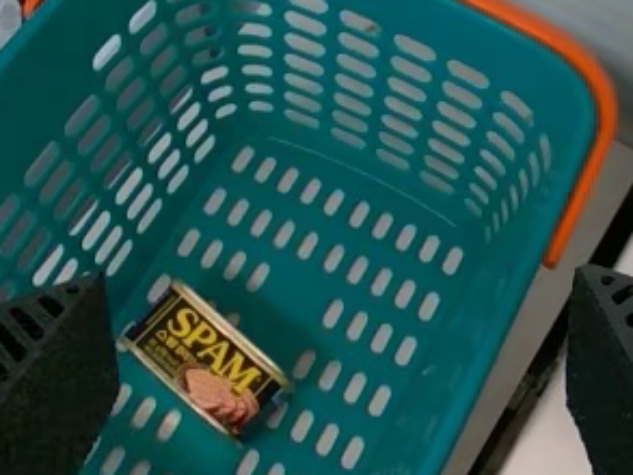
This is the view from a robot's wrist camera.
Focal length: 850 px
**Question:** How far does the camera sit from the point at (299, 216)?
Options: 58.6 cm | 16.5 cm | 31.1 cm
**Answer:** 58.6 cm

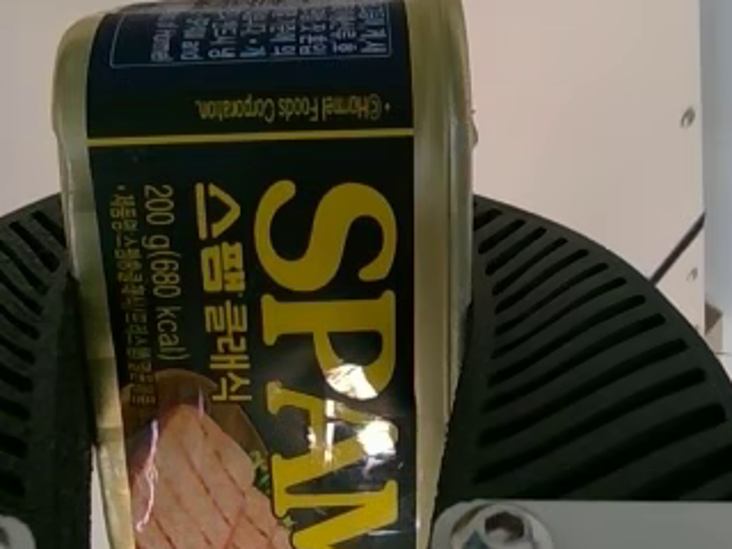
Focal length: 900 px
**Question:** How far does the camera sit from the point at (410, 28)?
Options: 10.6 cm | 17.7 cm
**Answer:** 10.6 cm

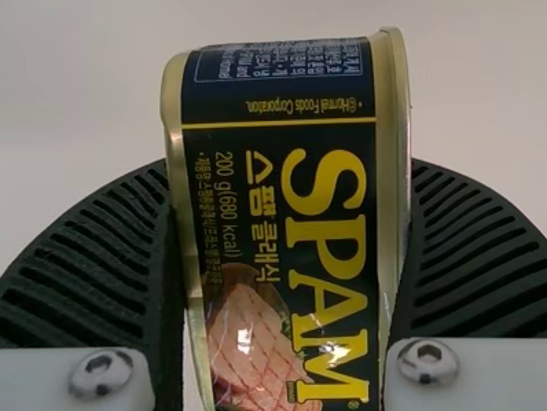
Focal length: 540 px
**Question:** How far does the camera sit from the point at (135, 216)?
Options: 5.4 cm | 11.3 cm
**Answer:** 11.3 cm

